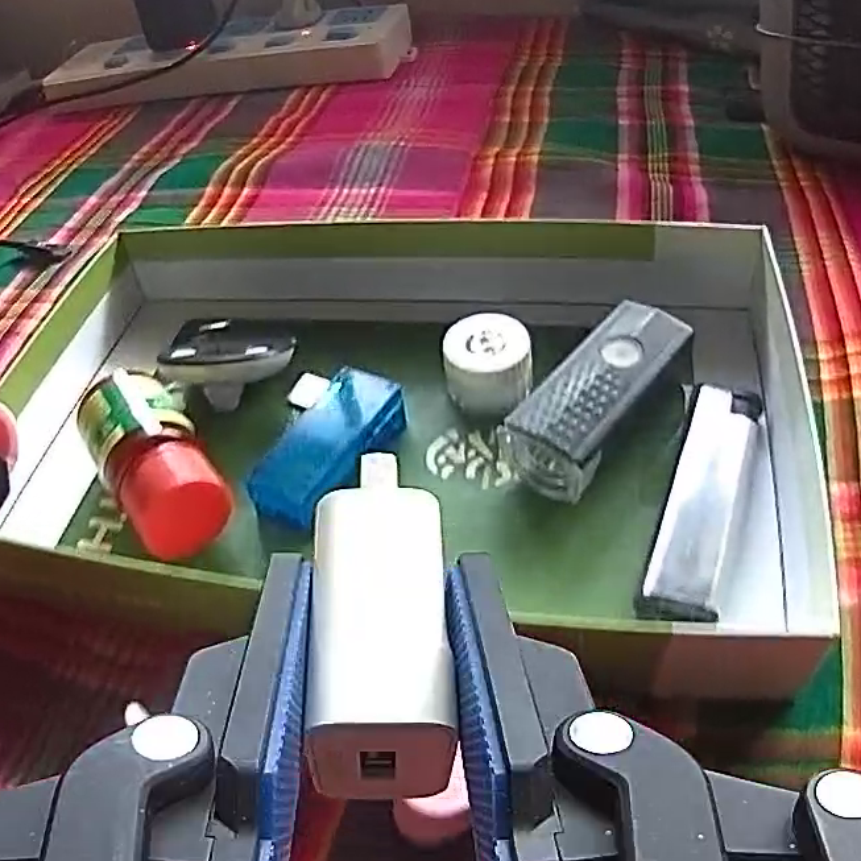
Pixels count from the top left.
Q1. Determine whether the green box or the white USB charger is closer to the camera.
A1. the white USB charger

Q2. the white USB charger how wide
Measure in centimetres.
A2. 1.8 cm

